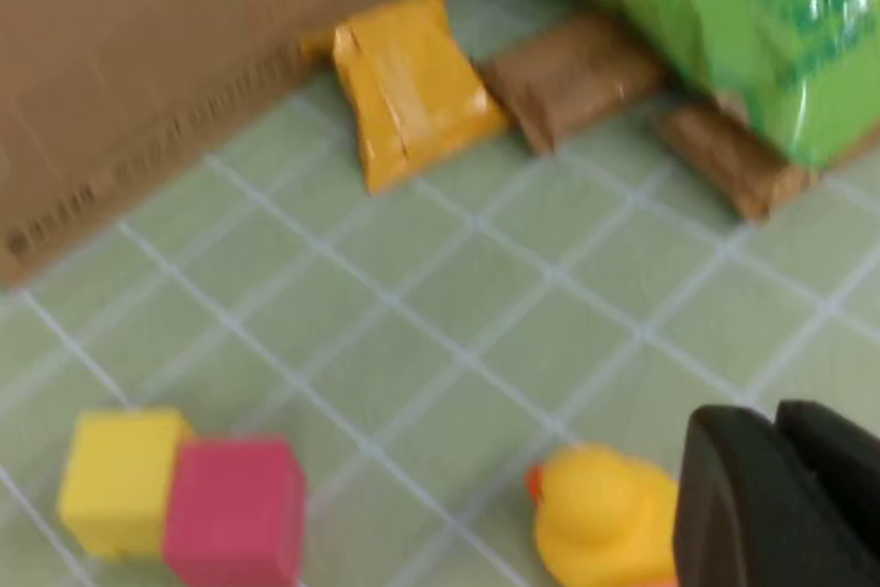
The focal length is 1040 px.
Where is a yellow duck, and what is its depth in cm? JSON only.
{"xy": [605, 522], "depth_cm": 28.3}
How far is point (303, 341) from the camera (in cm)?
39.5
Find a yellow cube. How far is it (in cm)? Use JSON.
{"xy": [123, 462], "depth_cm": 33.4}
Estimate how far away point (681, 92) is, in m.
0.430
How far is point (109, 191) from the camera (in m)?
0.430
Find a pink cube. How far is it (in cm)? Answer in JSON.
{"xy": [233, 536], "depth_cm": 31.2}
